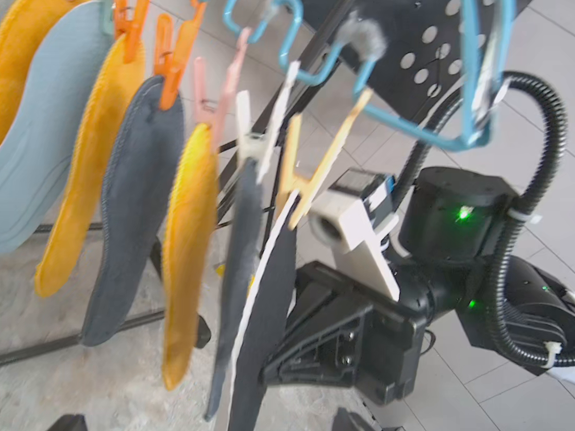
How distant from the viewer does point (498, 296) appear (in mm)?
302

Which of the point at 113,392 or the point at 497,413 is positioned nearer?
the point at 113,392

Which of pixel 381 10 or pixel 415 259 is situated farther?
pixel 381 10

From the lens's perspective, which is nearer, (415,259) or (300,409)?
(415,259)

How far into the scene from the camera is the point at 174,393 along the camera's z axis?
0.478 meters

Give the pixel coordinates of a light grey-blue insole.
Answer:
[40, 131]

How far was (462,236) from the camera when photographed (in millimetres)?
295

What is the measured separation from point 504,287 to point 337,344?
15.8cm

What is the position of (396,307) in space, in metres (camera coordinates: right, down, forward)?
(0.073, 0.062, 0.267)

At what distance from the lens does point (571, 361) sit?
1.027ft

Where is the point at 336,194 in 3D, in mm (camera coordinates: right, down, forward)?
(30, -12, 252)

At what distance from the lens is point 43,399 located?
1.142ft

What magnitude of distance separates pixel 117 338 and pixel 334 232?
379 millimetres

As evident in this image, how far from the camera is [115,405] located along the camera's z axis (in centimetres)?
40.7

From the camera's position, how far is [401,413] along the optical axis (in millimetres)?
840

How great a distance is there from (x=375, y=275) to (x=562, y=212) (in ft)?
1.963

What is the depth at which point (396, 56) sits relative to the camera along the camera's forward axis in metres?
0.607

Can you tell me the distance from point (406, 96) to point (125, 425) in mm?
645
